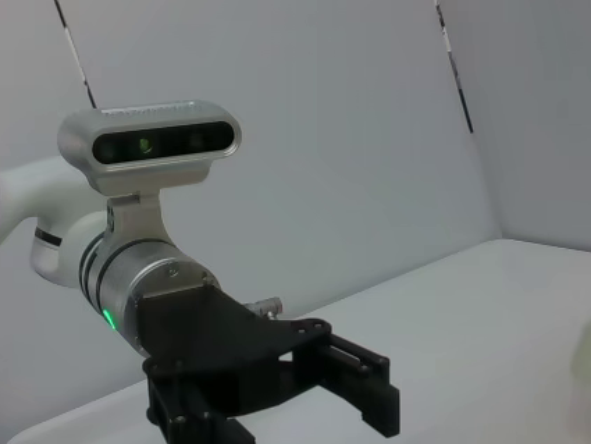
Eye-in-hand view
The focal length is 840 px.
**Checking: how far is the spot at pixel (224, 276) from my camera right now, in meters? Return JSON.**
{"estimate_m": 0.942}

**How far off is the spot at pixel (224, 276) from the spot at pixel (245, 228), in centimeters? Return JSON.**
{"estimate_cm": 5.8}

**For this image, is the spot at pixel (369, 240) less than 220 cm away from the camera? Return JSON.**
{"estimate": true}

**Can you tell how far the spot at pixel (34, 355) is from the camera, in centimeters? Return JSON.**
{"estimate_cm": 88.5}

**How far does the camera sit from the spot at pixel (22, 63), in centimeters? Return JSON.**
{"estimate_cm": 84.8}

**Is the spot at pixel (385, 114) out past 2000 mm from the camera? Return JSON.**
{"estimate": false}

